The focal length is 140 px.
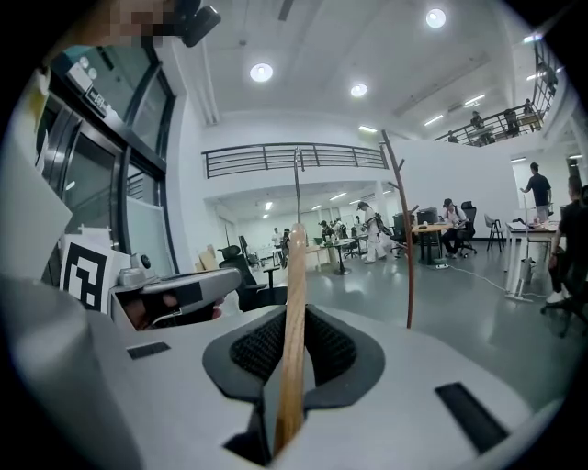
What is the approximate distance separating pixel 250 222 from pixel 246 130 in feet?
14.327

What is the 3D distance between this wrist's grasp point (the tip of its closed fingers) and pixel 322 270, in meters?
4.164

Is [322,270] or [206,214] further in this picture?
[322,270]

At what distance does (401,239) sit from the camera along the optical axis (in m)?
3.729

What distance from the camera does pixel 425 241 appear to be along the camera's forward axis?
317.5 centimetres

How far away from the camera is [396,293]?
1.936 meters

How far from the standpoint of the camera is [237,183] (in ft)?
10.847

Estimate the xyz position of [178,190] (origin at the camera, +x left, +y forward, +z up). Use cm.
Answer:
(198.4, 185.3, 76.2)

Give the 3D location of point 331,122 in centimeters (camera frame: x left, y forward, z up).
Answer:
(-131.6, 439.1, 436.9)

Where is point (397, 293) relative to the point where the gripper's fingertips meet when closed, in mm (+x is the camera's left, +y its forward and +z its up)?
(-1674, 1811, -904)

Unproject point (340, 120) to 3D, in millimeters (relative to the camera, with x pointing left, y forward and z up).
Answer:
(-1747, 4512, 4647)

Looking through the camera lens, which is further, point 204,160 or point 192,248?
point 204,160

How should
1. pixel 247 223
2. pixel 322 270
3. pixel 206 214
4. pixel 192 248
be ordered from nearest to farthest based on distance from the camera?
pixel 192 248 < pixel 206 214 < pixel 322 270 < pixel 247 223

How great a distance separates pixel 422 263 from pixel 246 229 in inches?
278.82

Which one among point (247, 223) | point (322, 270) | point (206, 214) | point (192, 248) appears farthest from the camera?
point (247, 223)

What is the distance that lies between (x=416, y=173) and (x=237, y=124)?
6027 millimetres

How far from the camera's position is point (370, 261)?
145.70 inches

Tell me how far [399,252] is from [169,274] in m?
5.622

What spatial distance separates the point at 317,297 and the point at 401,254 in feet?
9.732

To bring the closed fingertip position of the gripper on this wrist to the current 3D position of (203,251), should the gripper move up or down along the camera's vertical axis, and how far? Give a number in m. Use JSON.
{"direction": "down", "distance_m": 0.265}

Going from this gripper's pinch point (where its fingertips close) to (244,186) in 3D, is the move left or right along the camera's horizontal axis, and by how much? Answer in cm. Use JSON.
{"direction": "left", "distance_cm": 134.1}

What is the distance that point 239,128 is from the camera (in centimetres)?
342.7

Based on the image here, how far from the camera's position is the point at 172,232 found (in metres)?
1.830

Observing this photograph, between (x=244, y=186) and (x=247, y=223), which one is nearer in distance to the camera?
(x=244, y=186)

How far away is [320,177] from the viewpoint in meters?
3.919

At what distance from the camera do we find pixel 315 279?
11.475 ft

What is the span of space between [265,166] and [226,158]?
3.665ft
